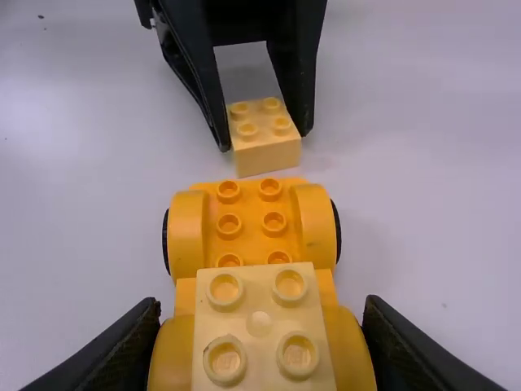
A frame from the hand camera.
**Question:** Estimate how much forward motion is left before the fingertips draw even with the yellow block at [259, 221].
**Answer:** About 32 millimeters, forward only.

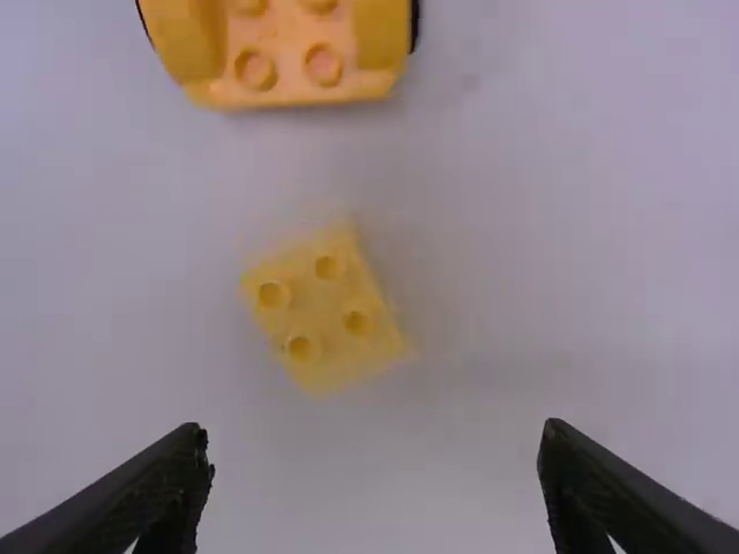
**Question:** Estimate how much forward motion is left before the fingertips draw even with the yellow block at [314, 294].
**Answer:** About 31 millimeters, forward only.

